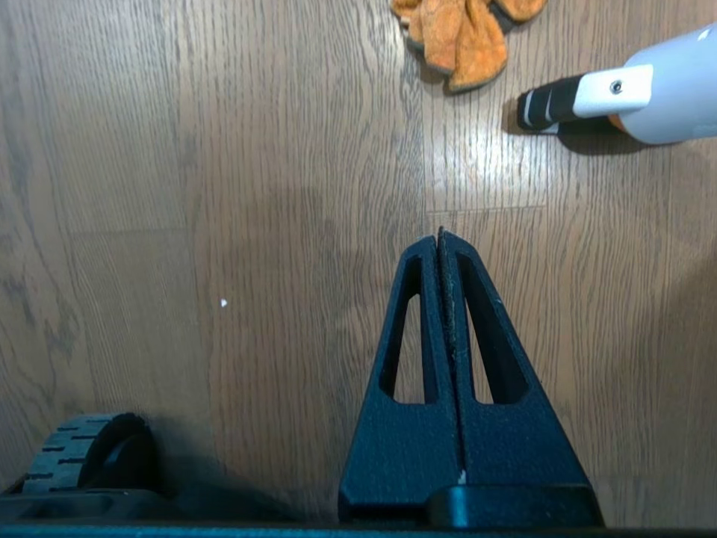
measured depth of the spot at (x=502, y=60): 44.3 centimeters
depth reading for the spot at (x=371, y=211): 49.7 centimeters
the spot at (x=127, y=195) observed depth: 51.8 centimeters
the spot at (x=526, y=207) depth (from camera): 48.2 centimeters
sensor-to-spot at (x=426, y=88) distance: 47.3 centimeters
the spot at (x=690, y=516) depth: 52.4 centimeters
the spot at (x=346, y=268) camera range: 50.9 centimeters
